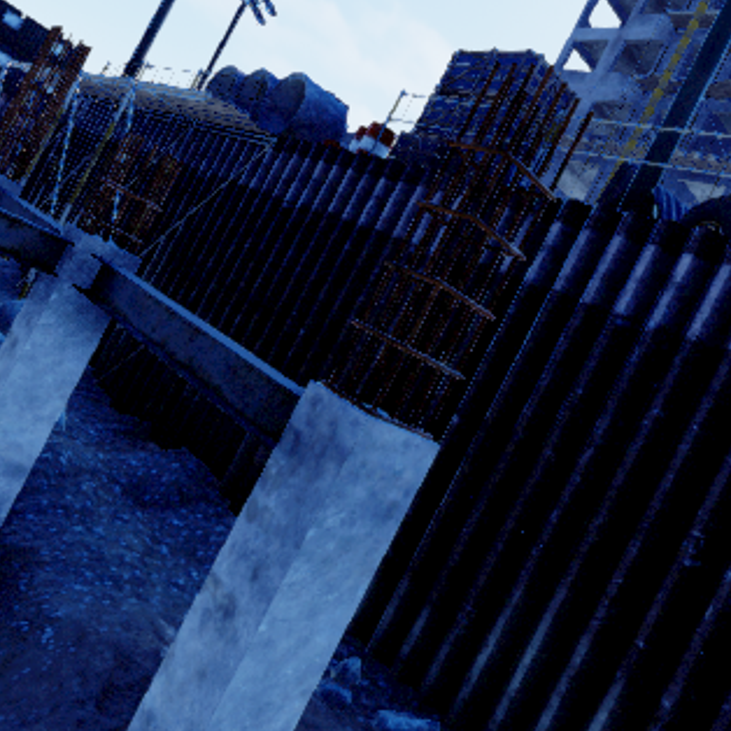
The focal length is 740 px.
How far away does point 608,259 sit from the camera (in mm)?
8651

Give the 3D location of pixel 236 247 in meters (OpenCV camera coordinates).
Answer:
(-2.40, -2.30, 15.32)

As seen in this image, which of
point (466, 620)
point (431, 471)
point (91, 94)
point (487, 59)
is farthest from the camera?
point (91, 94)

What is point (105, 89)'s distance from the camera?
21103mm

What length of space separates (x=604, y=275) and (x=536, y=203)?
1.72 metres

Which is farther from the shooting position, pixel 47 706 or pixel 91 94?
pixel 91 94

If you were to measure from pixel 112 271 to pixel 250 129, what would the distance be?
9.03 meters

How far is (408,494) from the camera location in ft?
14.3

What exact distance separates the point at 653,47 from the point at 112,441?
40.8m

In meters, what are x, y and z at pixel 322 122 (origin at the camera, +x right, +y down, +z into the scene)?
(-0.82, -5.36, 16.90)

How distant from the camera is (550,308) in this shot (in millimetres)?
9050

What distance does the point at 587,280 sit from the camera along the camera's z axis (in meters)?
8.95

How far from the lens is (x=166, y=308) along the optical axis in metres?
6.74

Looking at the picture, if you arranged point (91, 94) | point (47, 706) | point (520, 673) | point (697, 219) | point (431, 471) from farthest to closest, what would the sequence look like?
point (91, 94), point (697, 219), point (431, 471), point (520, 673), point (47, 706)

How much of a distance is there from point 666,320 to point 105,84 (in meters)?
17.5

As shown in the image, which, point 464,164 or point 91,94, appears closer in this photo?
point 464,164

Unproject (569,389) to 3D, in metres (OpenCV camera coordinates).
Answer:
(2.46, 0.29, 8.60)

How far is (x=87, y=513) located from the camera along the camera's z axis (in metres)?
10.8

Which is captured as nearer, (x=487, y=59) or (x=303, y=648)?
(x=303, y=648)

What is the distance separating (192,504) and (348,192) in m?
5.82

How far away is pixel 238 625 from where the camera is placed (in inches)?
164

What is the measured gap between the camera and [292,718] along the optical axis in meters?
4.42

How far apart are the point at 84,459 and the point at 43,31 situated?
48046 millimetres
